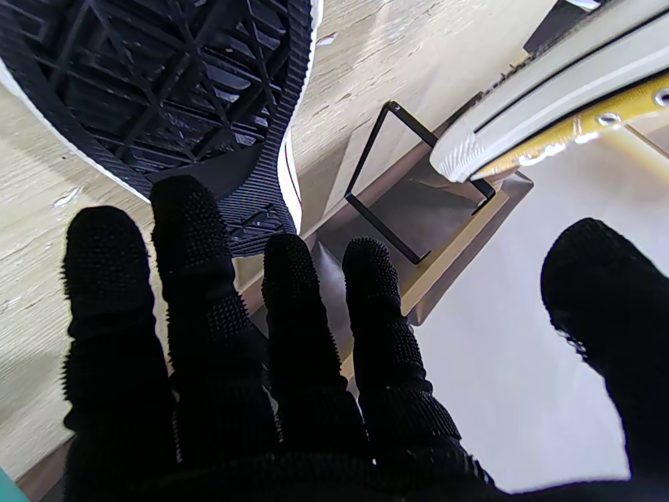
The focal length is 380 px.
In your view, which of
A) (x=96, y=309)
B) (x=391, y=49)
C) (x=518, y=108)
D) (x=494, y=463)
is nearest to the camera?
(x=96, y=309)

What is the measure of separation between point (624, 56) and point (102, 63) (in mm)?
193

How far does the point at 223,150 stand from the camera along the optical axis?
135 millimetres

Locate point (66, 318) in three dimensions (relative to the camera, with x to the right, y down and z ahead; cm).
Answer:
(-18.0, 4.6, 24.1)

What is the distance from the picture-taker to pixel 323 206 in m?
0.533

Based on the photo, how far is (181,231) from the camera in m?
0.078

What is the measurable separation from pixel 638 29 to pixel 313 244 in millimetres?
479

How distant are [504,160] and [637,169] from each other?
2.621ft

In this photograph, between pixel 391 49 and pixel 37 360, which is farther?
pixel 391 49

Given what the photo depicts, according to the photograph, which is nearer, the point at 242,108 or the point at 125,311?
the point at 125,311

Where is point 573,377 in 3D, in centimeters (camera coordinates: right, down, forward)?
(33.6, 17.9, 56.7)

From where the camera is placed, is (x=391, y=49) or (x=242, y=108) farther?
(x=391, y=49)

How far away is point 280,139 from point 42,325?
202 millimetres

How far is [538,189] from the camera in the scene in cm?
73.9

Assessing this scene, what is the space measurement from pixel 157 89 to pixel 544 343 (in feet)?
2.053

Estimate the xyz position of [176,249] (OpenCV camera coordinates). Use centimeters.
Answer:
(-3.3, 0.0, 7.8)

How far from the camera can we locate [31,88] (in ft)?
0.294

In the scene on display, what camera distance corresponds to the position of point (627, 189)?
2.592 ft

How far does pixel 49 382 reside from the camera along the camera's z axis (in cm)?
28.5

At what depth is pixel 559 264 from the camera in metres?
0.078

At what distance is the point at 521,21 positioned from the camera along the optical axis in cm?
68.1

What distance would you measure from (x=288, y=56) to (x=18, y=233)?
0.146 m

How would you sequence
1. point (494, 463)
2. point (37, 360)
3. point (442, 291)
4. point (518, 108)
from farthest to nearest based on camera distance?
1. point (442, 291)
2. point (494, 463)
3. point (37, 360)
4. point (518, 108)
